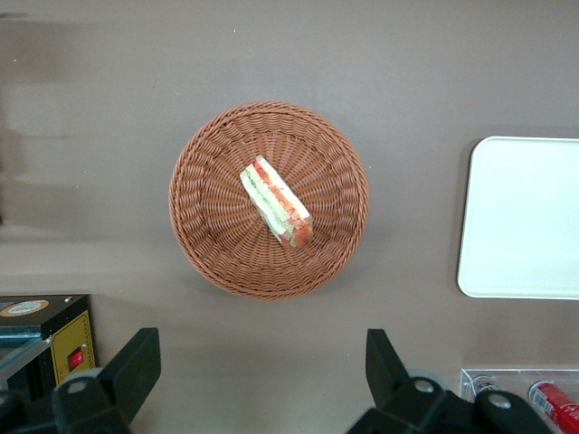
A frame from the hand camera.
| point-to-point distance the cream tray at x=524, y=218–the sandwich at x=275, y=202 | 41.0 centimeters |
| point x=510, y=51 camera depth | 52.5 centimeters |
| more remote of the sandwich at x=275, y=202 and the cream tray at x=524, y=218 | the cream tray |
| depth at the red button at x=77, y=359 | 54.3 centimeters |
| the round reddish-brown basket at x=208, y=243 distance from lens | 55.6 centimeters |
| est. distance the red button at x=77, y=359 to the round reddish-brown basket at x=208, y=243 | 27.1 centimeters |
